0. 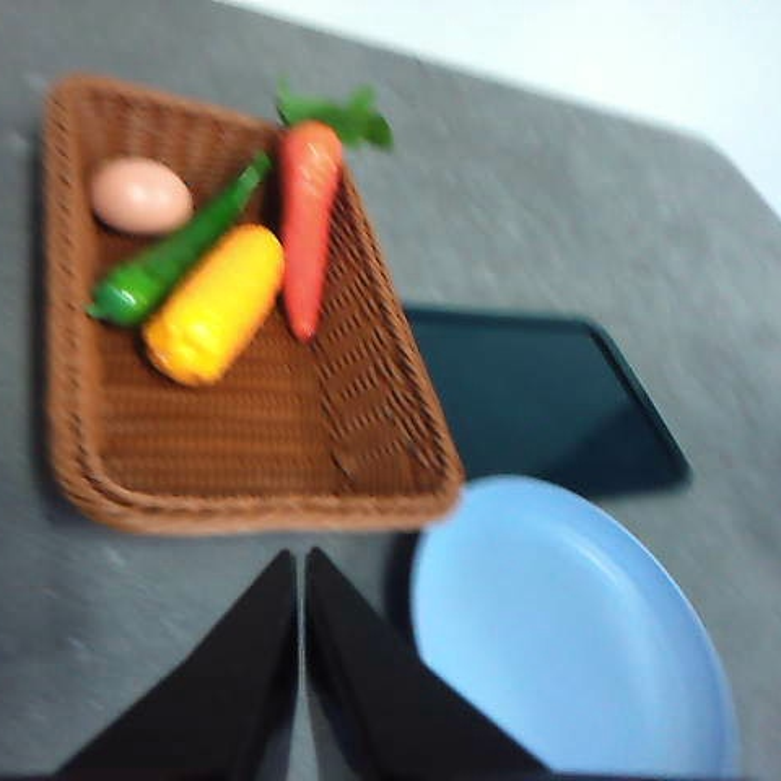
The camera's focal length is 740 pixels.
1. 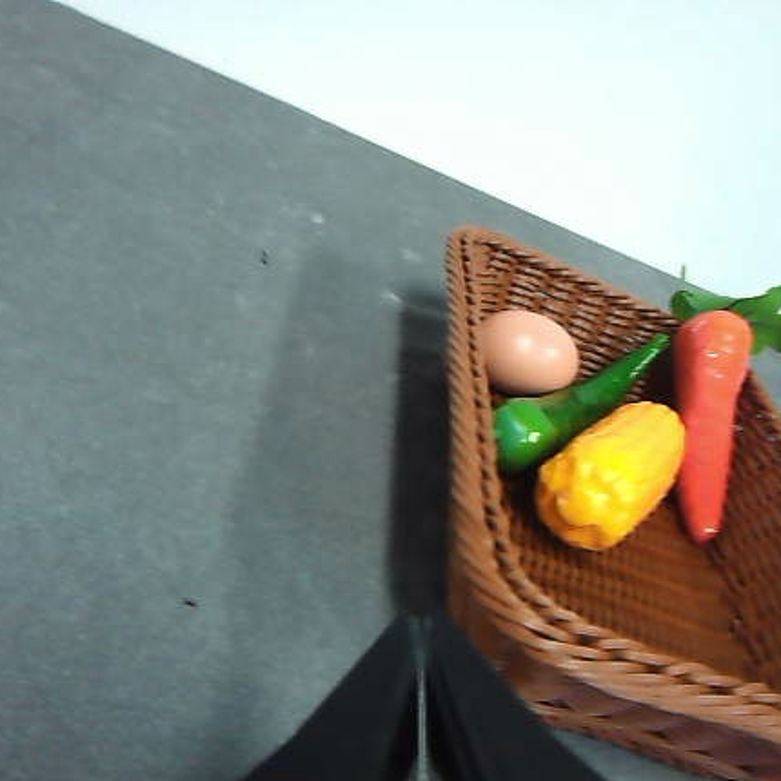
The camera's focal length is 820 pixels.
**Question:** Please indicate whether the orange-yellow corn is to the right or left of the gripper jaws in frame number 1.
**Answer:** Right.

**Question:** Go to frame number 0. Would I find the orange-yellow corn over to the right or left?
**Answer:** Left.

